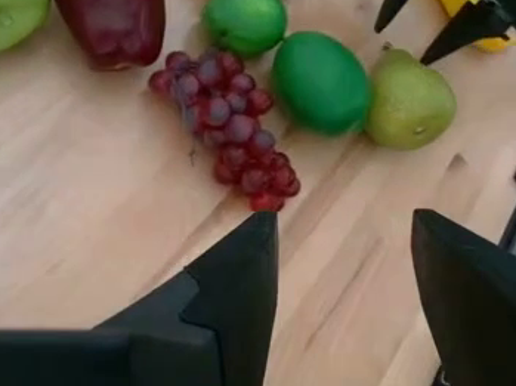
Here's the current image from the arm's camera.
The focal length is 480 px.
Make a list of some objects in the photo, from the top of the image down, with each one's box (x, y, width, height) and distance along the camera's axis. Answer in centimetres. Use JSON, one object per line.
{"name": "green lime", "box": [272, 31, 99, 105], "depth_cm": 33.4}
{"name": "green pear", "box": [365, 49, 92, 100], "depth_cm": 36.7}
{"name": "red grape bunch", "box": [148, 50, 152, 161], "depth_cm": 30.3}

